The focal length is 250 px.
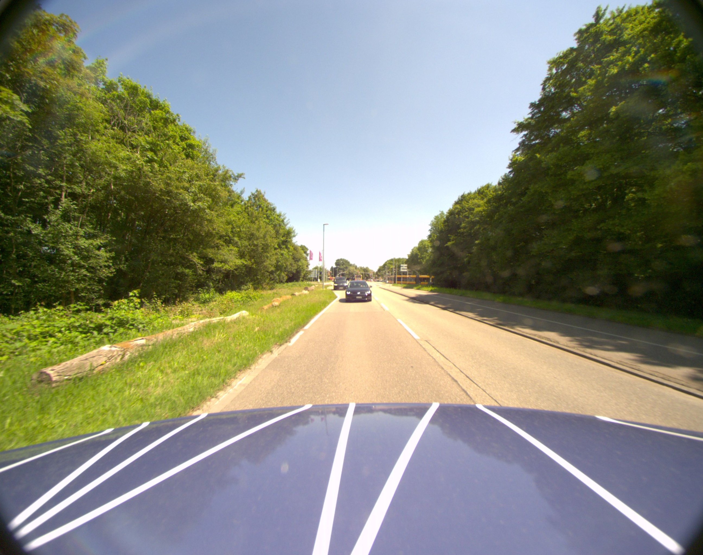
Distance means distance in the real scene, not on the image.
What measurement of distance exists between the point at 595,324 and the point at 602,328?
0.93 metres

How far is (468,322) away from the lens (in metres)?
9.81

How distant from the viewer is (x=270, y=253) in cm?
2402

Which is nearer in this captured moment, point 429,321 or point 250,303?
point 429,321

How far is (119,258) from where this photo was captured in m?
10.9

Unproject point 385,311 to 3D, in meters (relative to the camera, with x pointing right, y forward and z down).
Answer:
(1.58, 11.84, 1.51)

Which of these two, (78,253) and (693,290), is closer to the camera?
(78,253)

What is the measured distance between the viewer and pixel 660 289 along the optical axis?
11.6 metres

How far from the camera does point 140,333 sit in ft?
18.1

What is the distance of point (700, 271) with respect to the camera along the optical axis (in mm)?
11733

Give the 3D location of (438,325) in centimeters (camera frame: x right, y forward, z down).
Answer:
(300, 865, 159)

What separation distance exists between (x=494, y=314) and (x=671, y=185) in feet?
21.8

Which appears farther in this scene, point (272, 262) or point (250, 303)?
point (272, 262)

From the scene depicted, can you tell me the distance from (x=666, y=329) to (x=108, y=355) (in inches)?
545

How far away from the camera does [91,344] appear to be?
15.3 ft

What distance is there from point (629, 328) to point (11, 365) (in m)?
14.9

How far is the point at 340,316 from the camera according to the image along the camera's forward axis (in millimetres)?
11105

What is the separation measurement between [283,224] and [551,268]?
2879 centimetres

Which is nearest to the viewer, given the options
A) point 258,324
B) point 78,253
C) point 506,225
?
point 258,324

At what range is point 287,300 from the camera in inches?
602

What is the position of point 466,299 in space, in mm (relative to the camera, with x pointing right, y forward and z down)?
(8272, 18025, 1438)

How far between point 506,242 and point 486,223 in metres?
16.0

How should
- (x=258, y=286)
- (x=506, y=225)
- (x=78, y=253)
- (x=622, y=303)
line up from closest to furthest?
1. (x=78, y=253)
2. (x=622, y=303)
3. (x=506, y=225)
4. (x=258, y=286)
